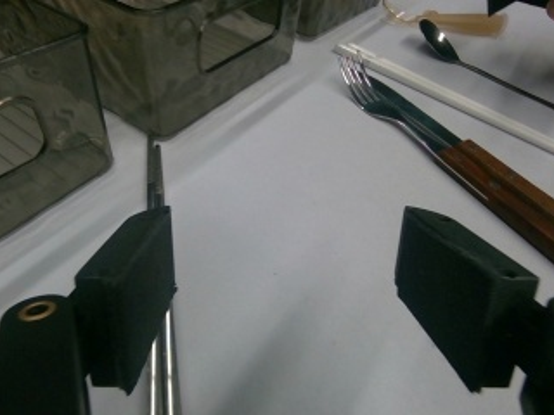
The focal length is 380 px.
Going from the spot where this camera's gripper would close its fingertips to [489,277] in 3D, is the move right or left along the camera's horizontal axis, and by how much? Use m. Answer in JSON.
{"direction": "right", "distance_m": 0.036}

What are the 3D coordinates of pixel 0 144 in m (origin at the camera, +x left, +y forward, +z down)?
(0.125, 0.161, -0.029)

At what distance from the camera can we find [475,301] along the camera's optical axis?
74 millimetres

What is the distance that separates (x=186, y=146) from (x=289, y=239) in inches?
3.50

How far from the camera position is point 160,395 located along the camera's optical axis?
139mm

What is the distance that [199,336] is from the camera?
0.510 feet

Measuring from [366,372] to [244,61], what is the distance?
0.201m

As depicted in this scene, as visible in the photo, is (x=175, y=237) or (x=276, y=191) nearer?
(x=175, y=237)

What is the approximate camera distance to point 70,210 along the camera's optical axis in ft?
0.607

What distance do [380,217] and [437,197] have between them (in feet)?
0.140

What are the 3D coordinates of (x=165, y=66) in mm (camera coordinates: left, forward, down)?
(59, 194, -74)

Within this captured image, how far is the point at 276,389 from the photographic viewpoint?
147 millimetres

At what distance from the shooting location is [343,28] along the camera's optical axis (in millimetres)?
366

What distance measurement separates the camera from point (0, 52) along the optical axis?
212 mm

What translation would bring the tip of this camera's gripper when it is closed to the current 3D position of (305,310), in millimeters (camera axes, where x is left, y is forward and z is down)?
(-10, 57, 39)

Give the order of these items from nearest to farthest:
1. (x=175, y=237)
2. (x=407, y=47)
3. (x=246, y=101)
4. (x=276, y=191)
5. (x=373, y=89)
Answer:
(x=175, y=237)
(x=276, y=191)
(x=246, y=101)
(x=373, y=89)
(x=407, y=47)

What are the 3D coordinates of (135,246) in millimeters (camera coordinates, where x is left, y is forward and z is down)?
(30, 77, 8)

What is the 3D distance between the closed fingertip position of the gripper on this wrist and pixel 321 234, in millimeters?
89

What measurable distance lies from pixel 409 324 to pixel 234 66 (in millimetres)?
185

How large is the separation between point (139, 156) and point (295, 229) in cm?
10.1

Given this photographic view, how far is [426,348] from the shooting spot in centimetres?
16.8

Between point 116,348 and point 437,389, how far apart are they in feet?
0.460

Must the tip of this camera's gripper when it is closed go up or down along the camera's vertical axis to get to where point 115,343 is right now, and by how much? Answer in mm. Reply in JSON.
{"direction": "down", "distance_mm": 17}

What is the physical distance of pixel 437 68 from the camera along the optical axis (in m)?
0.337

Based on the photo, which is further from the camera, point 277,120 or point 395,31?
point 395,31

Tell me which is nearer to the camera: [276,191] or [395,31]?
[276,191]

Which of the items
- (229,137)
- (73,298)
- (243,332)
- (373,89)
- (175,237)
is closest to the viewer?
(73,298)
